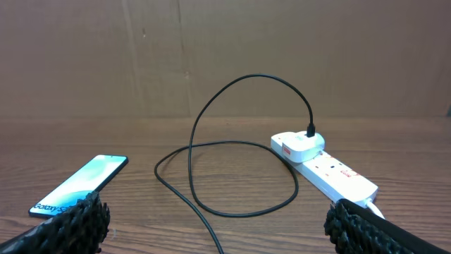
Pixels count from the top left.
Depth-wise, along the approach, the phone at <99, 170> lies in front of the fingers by 28.0 centimeters.
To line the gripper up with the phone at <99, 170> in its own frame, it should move 23.4 centimeters to the left and 18.1 centimeters down.
